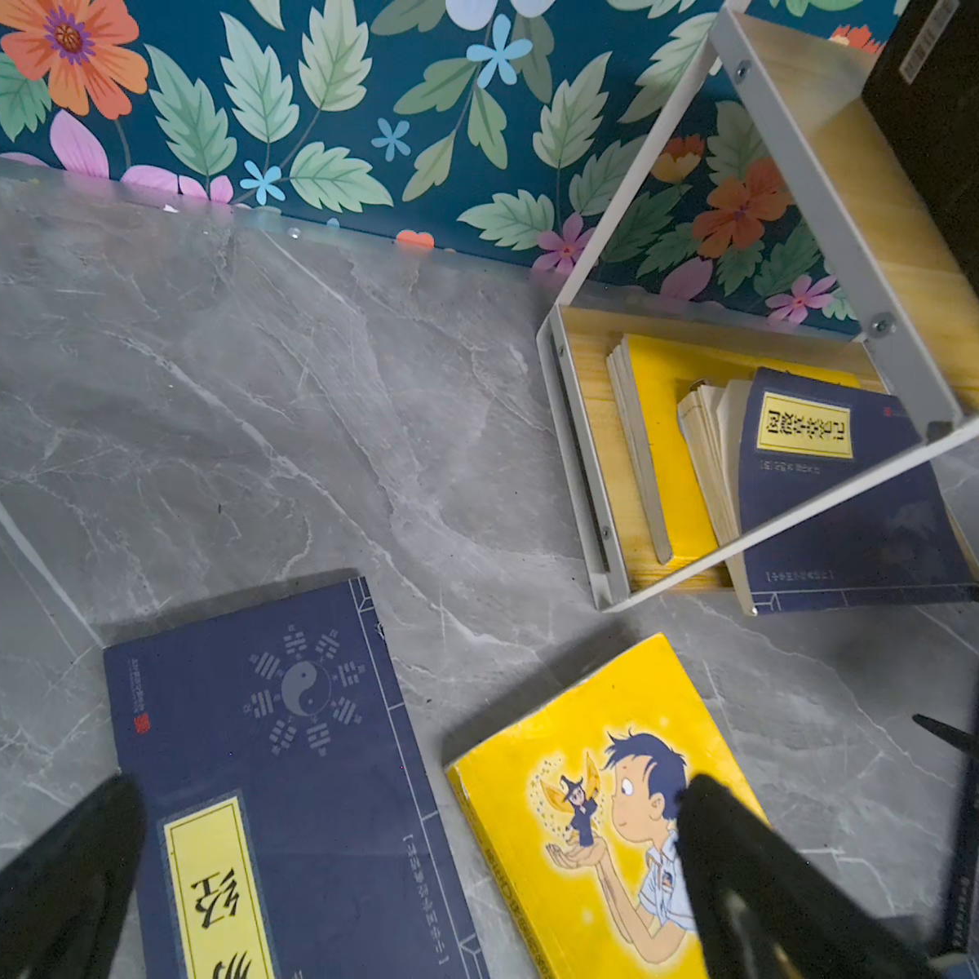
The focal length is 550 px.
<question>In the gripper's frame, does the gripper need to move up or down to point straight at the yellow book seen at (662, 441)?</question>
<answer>Down</answer>
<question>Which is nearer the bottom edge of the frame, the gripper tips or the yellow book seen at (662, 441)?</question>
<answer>The gripper tips</answer>
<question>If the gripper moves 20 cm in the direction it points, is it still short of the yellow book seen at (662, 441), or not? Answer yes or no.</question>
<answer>Yes</answer>
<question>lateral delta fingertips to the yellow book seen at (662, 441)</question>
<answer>15.8 cm right</answer>
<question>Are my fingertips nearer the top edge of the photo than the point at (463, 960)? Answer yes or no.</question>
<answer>Yes</answer>
